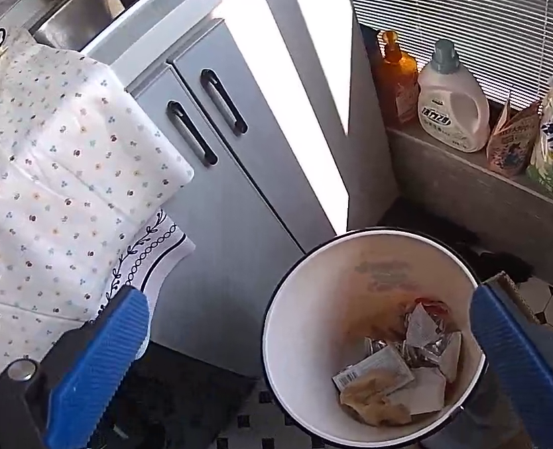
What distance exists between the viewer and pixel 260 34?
520 millimetres

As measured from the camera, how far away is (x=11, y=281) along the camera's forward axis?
15.70 inches

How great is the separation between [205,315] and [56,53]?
52.0cm

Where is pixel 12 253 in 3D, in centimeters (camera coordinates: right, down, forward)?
(-29.6, 4.2, 38.8)

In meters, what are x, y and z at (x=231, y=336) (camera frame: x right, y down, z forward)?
(-0.099, 0.246, 0.863)

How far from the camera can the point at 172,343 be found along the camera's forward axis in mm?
723

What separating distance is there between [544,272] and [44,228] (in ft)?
3.58

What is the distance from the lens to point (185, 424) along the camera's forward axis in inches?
35.16

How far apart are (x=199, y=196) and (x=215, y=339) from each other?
1.181 feet

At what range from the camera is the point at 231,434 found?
1.06 meters

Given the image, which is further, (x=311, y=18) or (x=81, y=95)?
(x=311, y=18)

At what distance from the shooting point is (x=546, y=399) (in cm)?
6.5

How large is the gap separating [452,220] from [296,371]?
0.76 m

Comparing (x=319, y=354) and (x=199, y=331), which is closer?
(x=319, y=354)

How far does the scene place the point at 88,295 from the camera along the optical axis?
18.22 inches

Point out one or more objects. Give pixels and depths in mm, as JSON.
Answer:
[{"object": "low ledge", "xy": [506, 193], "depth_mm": 766}, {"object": "grey cabinet", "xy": [235, 166], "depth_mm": 617}, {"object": "white trash bin", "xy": [307, 351], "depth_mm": 506}, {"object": "orange bottle", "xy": [397, 80], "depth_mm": 772}, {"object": "white detergent bottle", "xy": [453, 103], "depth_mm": 708}]

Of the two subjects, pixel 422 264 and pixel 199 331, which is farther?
pixel 199 331

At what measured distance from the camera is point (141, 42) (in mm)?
398
